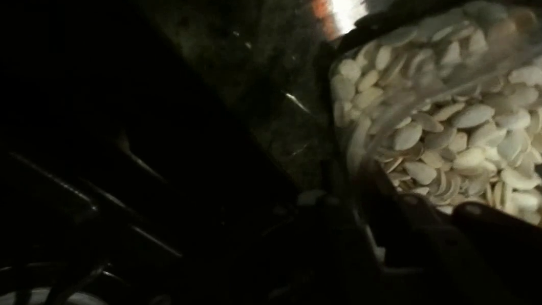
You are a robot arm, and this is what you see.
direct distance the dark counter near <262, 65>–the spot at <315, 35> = 30 millimetres
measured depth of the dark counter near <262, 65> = 186 millimetres
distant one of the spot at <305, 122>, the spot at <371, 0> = the spot at <305, 122>
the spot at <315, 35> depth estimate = 184 millimetres
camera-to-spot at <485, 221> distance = 113 millimetres
